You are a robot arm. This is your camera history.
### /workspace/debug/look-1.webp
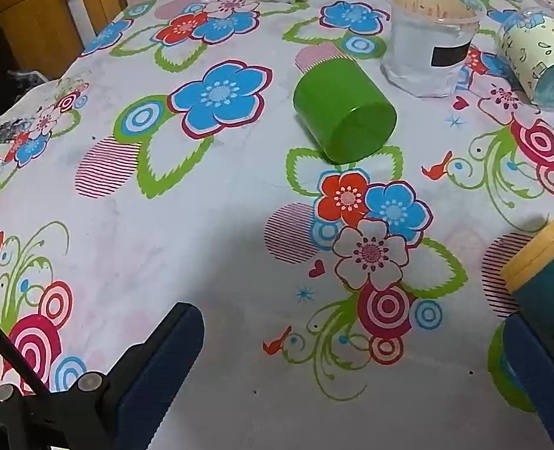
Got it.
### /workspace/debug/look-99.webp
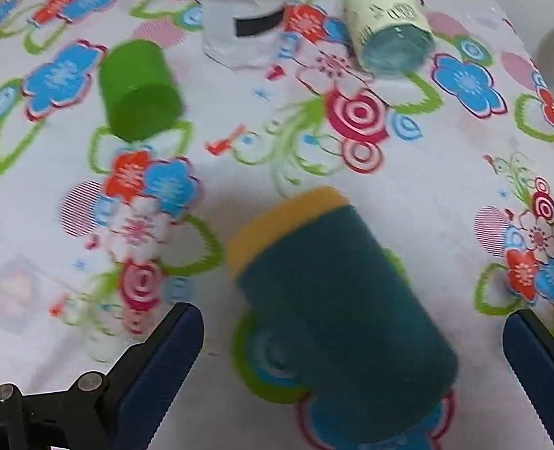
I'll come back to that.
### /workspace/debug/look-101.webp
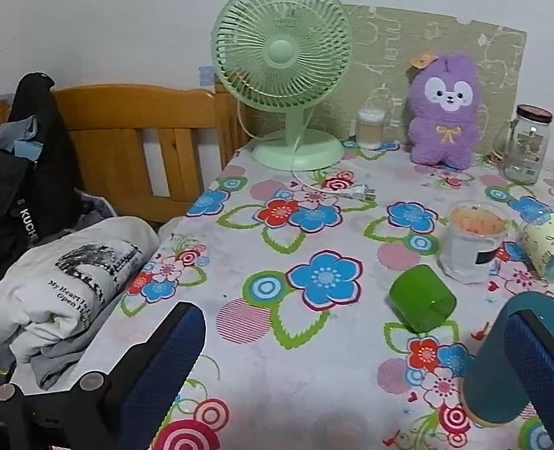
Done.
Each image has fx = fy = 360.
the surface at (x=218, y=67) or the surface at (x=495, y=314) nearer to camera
The surface at (x=495, y=314)
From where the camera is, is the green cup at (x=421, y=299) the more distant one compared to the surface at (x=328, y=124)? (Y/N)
N
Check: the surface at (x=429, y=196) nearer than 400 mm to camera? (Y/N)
N
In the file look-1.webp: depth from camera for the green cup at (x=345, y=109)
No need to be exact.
About 188 mm
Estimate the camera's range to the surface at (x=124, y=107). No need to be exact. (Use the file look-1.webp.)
About 284 mm
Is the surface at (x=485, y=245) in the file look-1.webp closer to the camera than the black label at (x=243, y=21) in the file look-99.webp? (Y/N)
Y
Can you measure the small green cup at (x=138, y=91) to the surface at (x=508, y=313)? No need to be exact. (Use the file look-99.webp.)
About 268 mm
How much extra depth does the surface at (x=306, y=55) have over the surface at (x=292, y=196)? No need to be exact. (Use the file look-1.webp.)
About 78 mm
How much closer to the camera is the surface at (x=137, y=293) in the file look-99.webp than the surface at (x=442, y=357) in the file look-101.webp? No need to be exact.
103 mm
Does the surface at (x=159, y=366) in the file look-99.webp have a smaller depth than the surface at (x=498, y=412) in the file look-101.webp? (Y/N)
Y
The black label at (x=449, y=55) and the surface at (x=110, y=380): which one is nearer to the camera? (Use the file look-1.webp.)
The surface at (x=110, y=380)
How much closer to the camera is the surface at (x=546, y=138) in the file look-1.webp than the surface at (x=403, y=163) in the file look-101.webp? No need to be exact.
419 mm
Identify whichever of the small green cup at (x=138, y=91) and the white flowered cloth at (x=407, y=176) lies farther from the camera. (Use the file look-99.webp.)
The white flowered cloth
